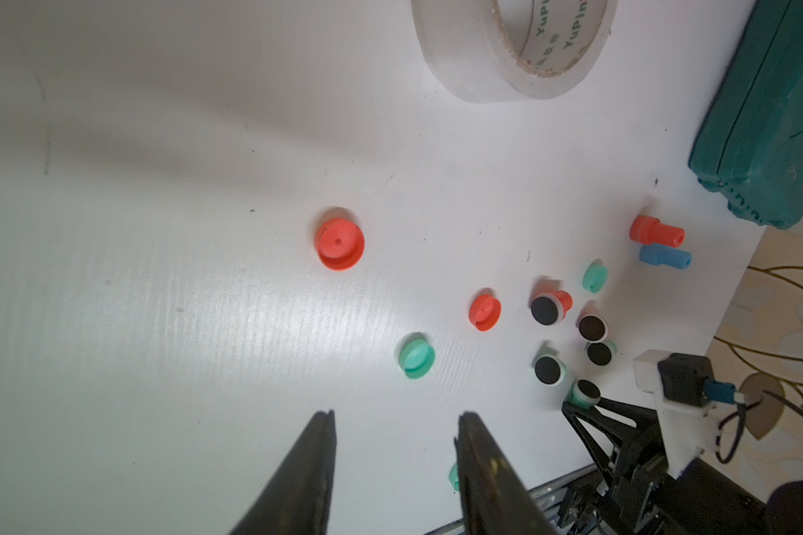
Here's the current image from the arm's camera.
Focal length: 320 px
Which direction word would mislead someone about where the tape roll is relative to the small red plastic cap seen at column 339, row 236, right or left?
left
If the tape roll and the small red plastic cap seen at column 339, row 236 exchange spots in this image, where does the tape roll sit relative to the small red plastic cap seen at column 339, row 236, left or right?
left
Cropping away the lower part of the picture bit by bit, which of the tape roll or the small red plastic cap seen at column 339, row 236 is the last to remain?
the tape roll
